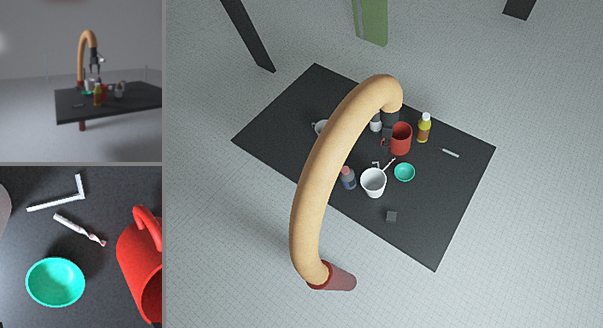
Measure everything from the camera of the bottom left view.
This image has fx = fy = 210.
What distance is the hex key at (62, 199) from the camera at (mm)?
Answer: Estimated at 257 mm.
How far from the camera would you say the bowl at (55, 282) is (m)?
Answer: It's roughly 0.307 m from the lens.
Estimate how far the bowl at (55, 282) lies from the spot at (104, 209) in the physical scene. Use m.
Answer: approx 0.126 m
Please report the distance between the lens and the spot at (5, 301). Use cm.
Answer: I'd estimate 32.2 cm.
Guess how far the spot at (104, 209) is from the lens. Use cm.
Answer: Its depth is about 27.1 cm.
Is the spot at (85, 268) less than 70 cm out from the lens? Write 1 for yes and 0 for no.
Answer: 1
